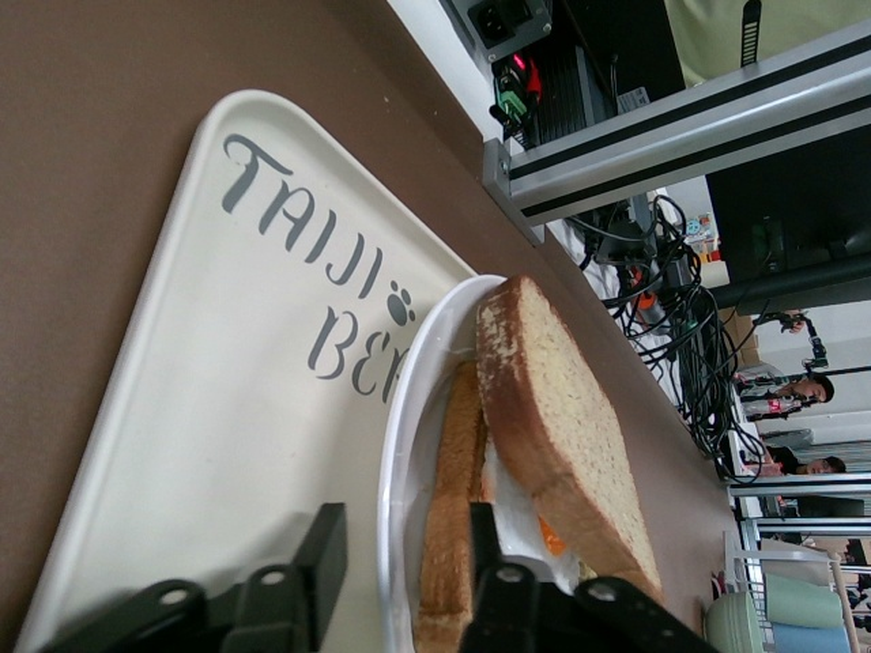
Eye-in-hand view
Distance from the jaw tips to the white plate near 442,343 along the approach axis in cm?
4.1cm

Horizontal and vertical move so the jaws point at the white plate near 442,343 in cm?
Right by 1.1cm, up by 5.5cm

